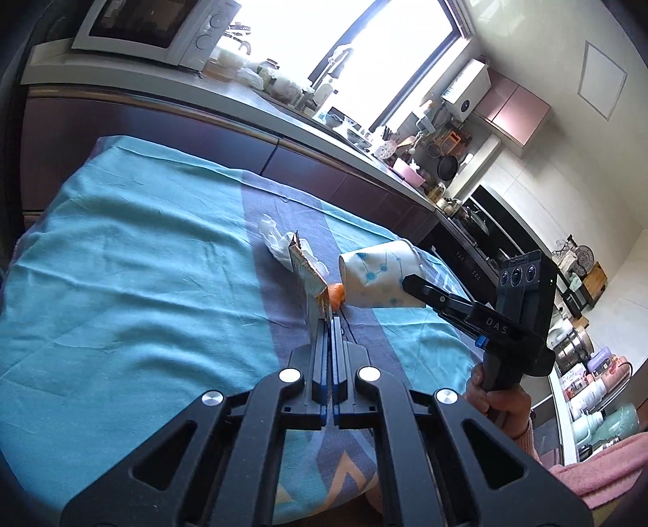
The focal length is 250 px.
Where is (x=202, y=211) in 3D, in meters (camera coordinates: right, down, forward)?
(-0.147, -0.059, 0.264)

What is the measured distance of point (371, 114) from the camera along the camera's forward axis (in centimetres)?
159.5

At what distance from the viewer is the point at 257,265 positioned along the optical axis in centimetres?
26.2

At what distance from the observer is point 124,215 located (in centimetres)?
17.9

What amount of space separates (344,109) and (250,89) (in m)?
0.85

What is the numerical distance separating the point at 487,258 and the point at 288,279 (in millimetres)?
1770

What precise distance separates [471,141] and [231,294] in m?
2.47

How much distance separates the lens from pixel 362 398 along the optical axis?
7.3 centimetres

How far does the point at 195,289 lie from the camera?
0.19 meters

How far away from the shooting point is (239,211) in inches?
12.22

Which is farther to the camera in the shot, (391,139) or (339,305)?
(391,139)

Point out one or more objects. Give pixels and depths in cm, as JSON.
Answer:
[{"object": "crumpled tissue", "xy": [272, 235], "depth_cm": 28.2}, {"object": "bench", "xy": [122, 283], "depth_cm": 14.2}]

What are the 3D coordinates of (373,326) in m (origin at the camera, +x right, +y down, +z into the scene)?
(0.059, 0.083, 0.312)

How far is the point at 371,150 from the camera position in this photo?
59.83 inches

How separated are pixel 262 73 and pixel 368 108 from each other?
0.92m

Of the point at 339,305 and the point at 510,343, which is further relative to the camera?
the point at 339,305

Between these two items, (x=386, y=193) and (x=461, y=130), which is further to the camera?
(x=461, y=130)

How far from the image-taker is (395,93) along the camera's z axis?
1.52 m
